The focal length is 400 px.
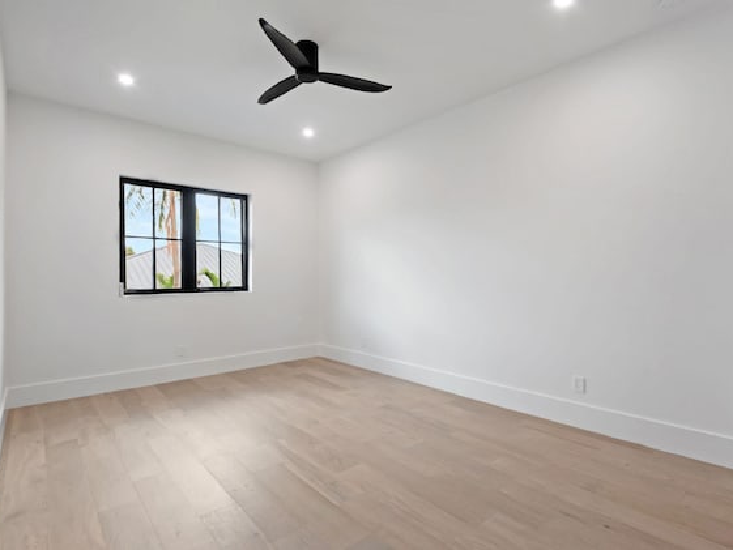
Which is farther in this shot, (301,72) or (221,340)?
(221,340)

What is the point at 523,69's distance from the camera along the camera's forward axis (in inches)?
123

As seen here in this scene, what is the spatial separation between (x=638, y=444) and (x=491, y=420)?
938 millimetres

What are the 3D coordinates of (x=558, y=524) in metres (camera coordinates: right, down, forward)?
(0.87, 1.13, 1.82)

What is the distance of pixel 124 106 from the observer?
3.64m

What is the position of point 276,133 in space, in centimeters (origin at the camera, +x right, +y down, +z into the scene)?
(-100, -157, 441)

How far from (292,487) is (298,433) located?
0.74 metres

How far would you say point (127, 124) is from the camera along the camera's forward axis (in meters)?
3.91

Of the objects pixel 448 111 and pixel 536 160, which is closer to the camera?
pixel 536 160

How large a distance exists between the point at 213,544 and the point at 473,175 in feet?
10.8

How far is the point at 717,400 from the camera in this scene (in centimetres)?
241

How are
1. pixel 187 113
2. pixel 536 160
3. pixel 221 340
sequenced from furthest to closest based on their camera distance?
pixel 221 340 → pixel 187 113 → pixel 536 160

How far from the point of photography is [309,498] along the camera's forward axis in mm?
2013

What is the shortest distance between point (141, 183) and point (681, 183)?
4.63 m

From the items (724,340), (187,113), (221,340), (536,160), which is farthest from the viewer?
(221,340)

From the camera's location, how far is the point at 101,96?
135 inches

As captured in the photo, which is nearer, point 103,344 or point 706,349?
point 706,349

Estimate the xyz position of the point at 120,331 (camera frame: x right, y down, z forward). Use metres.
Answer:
(-2.42, 0.55, 3.88)

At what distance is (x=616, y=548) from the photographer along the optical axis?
1.67 m

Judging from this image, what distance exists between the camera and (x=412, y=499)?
79.3 inches

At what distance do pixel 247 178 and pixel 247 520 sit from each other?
3.87 meters

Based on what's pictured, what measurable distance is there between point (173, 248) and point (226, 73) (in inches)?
81.6

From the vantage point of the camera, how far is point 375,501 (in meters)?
2.00
